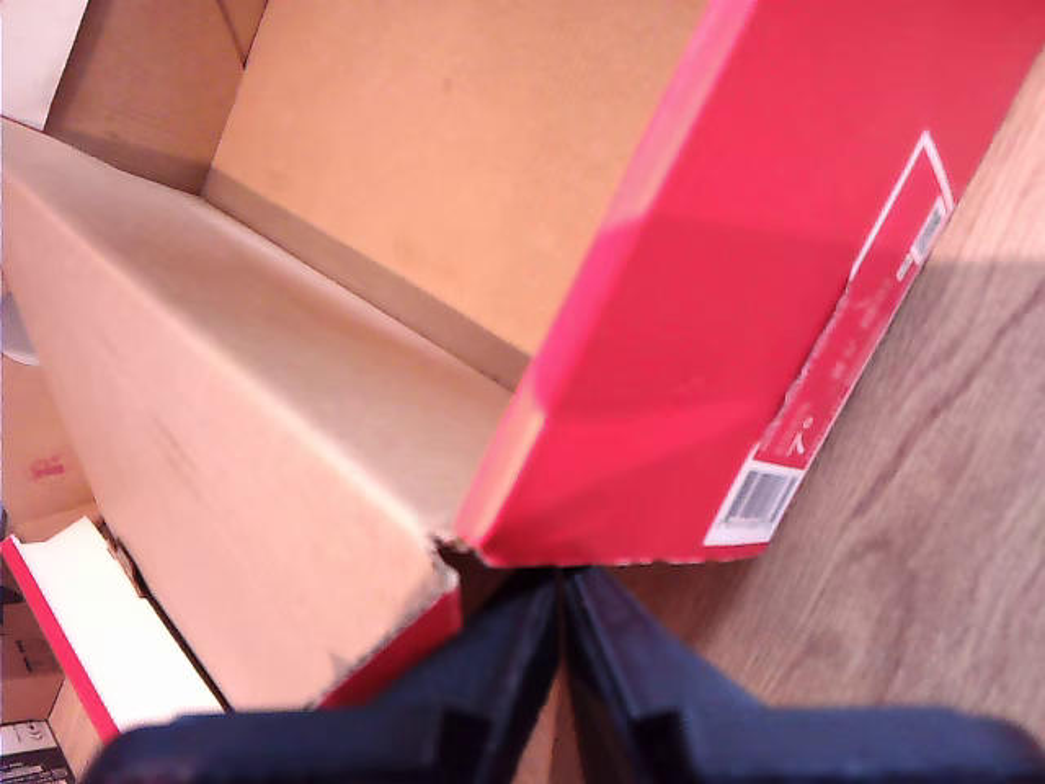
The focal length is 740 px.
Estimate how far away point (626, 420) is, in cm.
10.5
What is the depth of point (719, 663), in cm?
19.7
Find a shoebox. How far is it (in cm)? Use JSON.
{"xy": [534, 285], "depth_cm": 23.5}
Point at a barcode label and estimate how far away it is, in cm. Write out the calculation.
Location: (760, 497)
Endpoints: (734, 544), (775, 466)
Size in the image = √((775 - 734)² + (544 - 466)²) = 88 px
True size ≈ 1.9 cm
Depth = focal length × true size / size in the image = 740 × 1.9 / 88 = 16.0 cm
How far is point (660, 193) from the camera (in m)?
0.086
